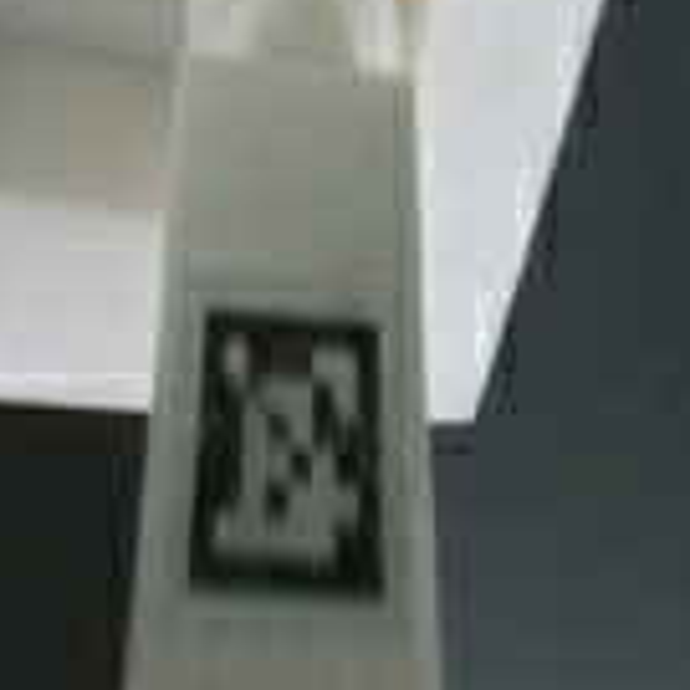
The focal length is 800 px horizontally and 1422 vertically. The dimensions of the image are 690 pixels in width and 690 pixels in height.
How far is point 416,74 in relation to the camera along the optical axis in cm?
13.0

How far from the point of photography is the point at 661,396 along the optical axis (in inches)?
8.60

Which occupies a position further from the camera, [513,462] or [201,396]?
[513,462]

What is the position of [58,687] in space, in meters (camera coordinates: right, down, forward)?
(-0.083, 0.056, 0.232)

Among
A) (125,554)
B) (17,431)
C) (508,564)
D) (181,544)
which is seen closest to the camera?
(181,544)

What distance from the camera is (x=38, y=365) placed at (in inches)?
5.61

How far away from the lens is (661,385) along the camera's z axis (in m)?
0.217

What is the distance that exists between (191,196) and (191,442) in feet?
0.063

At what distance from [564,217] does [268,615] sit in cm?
12.5

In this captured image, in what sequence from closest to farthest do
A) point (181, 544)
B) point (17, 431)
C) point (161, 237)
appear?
1. point (181, 544)
2. point (161, 237)
3. point (17, 431)

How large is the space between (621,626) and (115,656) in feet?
0.517

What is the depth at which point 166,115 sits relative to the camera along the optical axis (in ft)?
0.477

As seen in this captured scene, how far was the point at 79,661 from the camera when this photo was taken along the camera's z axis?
22.8cm

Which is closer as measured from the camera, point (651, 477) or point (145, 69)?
point (145, 69)

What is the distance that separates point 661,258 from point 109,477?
0.455 feet

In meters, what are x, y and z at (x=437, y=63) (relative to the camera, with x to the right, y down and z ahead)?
(0.015, -0.025, 0.130)

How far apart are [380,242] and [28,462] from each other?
0.127m

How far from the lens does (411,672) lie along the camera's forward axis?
0.081 m

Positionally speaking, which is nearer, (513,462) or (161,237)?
(161,237)

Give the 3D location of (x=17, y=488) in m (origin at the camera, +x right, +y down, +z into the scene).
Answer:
(-0.080, 0.020, 0.196)

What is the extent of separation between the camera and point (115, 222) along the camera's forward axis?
133mm

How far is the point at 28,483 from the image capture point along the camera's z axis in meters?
0.196
